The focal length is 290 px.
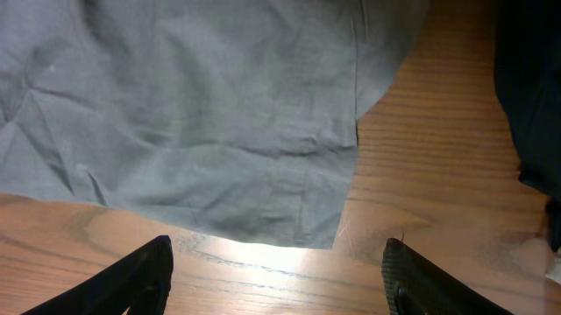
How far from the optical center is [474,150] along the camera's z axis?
17.9cm

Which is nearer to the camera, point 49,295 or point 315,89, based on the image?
point 315,89

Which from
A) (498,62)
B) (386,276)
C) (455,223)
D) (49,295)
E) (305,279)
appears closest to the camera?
(386,276)

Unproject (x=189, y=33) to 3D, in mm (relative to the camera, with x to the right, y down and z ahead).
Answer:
(-52, -72, 166)

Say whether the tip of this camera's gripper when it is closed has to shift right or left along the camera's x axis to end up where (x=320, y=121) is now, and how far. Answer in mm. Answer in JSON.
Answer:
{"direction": "right", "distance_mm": 27}

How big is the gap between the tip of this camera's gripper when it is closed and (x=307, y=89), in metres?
0.109

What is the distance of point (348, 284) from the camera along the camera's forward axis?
233mm

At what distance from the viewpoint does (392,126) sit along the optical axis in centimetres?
17.7

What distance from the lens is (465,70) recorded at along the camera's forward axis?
0.161 meters

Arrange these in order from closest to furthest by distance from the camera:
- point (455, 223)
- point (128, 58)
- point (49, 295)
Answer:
point (128, 58) → point (455, 223) → point (49, 295)

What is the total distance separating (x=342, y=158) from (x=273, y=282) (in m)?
0.125

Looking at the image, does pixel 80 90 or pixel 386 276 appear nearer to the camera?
pixel 386 276

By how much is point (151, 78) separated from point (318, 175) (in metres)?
0.125

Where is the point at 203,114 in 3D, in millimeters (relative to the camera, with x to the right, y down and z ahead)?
(-48, -27, 185)

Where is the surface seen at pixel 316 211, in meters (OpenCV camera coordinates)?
(0.028, 0.040, 0.206)

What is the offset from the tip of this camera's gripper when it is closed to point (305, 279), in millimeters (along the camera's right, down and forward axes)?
(23, 67, 140)

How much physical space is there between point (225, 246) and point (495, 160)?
20.0 centimetres

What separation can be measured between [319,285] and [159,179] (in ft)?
0.506

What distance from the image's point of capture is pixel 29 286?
0.887ft

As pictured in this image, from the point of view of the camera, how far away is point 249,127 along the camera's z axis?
0.185m

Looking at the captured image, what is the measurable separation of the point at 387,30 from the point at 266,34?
0.220 feet

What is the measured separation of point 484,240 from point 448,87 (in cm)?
12.0

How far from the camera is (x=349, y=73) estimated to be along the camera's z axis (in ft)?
0.545

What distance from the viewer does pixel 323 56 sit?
0.164 meters

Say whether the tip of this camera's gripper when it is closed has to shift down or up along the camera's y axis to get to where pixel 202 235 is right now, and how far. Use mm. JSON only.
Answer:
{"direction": "down", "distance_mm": 28}

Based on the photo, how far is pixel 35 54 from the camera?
7.08 inches
